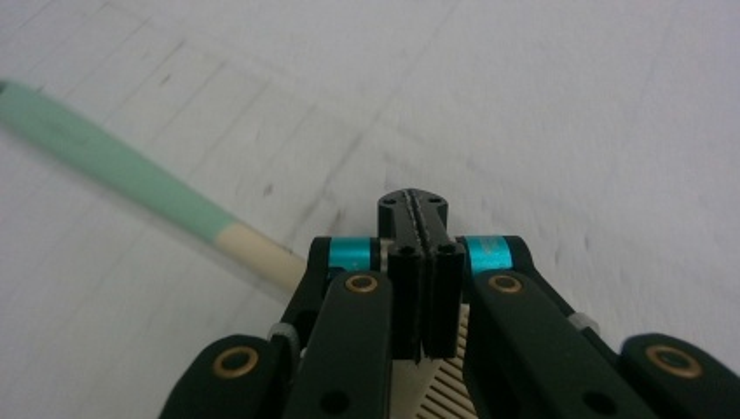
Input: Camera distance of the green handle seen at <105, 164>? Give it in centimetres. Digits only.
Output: 12.2
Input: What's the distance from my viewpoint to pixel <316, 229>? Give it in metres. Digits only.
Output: 0.114
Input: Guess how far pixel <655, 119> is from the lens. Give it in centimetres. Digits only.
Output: 12.7
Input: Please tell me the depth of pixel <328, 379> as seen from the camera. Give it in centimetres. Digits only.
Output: 5.0
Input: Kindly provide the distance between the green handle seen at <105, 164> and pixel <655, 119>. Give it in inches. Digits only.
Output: 7.2
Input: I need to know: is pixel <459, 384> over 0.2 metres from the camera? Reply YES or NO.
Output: NO
